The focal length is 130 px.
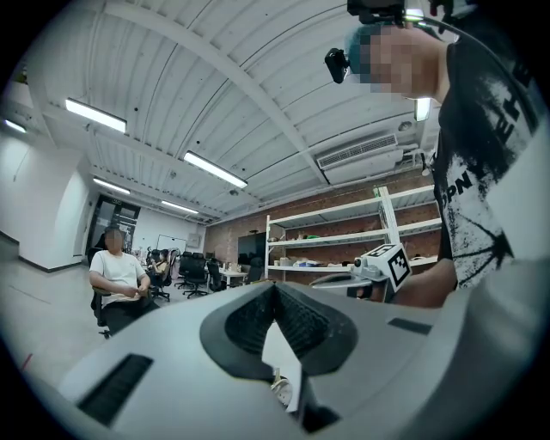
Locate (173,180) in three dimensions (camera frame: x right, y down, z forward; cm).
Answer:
(-263.4, -100.9, 286.0)

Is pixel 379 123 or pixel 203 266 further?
pixel 203 266

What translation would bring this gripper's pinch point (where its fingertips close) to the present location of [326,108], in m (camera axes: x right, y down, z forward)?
(0.684, -1.489, 1.199)

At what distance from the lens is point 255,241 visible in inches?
115.96

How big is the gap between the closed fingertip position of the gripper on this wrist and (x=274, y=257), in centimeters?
293.8

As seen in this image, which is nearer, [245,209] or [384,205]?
[384,205]

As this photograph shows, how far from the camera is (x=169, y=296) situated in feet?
7.961

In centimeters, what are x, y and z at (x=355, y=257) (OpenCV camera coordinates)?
(141.1, 65.9, 194.9)

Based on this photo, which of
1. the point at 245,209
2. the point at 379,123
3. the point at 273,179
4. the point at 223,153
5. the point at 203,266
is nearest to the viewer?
the point at 379,123

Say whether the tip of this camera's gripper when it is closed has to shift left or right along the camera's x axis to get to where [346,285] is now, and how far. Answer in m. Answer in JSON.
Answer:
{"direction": "right", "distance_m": 0.109}

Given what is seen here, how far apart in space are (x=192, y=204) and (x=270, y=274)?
138.94 inches

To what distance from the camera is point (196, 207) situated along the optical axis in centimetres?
422.2

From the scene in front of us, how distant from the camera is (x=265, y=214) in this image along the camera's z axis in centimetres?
362.1

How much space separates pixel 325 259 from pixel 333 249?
253mm

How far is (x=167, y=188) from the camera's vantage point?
3.195 m

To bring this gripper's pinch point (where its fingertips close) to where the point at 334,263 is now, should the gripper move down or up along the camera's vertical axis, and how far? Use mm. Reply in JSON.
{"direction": "down", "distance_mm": 752}

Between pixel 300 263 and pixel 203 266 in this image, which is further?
pixel 203 266

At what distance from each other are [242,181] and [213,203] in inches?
92.77

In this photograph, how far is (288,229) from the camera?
9.730 ft

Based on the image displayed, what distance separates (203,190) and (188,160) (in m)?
1.784

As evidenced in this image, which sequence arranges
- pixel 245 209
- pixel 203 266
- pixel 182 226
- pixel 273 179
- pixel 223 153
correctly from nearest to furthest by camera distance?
pixel 223 153
pixel 273 179
pixel 203 266
pixel 245 209
pixel 182 226

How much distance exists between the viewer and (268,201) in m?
3.593

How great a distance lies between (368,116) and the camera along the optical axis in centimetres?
127.2

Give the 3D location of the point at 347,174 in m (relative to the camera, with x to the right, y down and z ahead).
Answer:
(1.337, -0.805, 2.060)

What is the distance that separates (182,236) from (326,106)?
6.122 metres

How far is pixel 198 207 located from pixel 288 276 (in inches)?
149.66

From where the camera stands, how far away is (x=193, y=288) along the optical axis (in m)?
3.414
